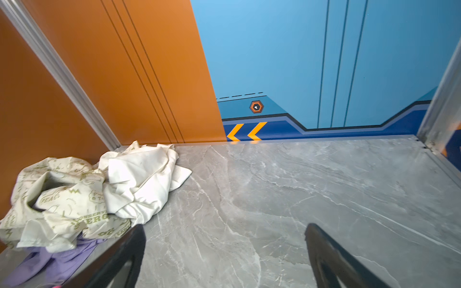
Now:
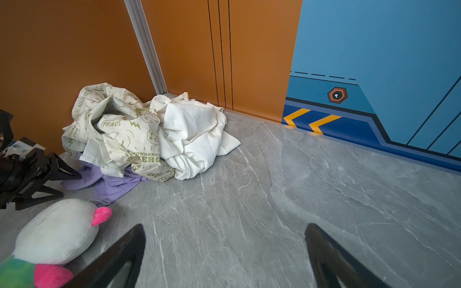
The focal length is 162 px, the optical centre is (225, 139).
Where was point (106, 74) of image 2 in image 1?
[49, 149]
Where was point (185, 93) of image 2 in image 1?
[135, 142]
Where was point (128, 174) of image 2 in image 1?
[82, 242]
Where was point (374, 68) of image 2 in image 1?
[271, 81]
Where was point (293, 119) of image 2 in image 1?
[235, 135]
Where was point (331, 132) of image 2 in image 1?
[266, 135]
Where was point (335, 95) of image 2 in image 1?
[255, 107]
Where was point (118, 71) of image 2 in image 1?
[60, 142]
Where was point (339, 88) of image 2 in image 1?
[255, 101]
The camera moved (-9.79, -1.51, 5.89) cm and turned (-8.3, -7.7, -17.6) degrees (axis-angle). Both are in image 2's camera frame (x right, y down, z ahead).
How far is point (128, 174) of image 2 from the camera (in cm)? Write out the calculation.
Match in image 1: (82, 242)
Lens distortion: small, but non-square pixels can throw off triangulation
Estimated depth ≈ 42.0 cm
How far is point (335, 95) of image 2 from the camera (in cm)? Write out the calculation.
Match in image 1: (255, 107)
Lens distortion: small
Corrected for the turn = (255, 107) rotated by (8.3, 7.7, 17.6) degrees = (292, 95)
Shift in x = 292 - 335 = -43 px
Pixels from centre = 292 - 225 = 67 px
Depth = (focal length · move right - pixels from centre · move ahead) / shift = (162 · (-9.79) - 67 · 5.89) / (-43) = (-1585.98 - 394.63) / (-43) = -1980.61 / (-43) = 46.1 cm
